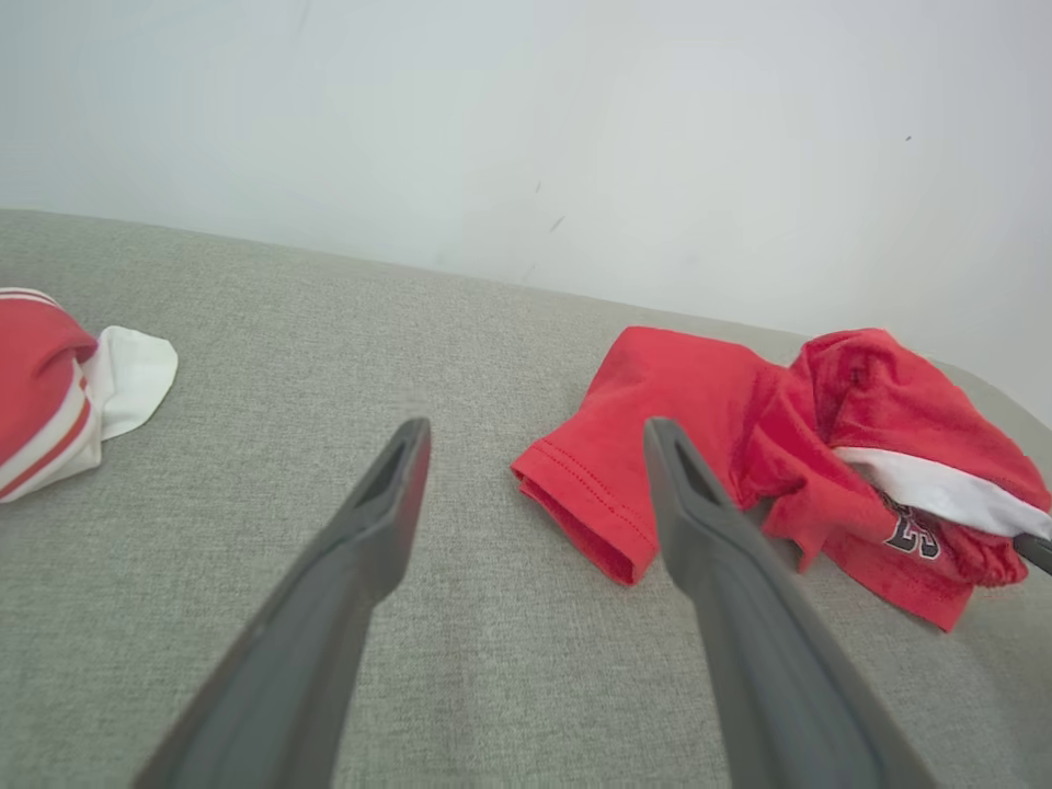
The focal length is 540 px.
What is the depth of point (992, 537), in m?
0.223
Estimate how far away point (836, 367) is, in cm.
26.5
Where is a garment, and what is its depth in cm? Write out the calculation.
Location: (846, 436)
Opposite edges: (558, 429), (1051, 499)
Size in the image = √((1051 − 558)² + (499 − 429)²) = 498 px
Real size ≈ 22.0 cm
Depth = focal length × real size / size in the image = 540 × 22.0 / 498 = 23.9 cm
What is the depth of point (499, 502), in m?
0.231
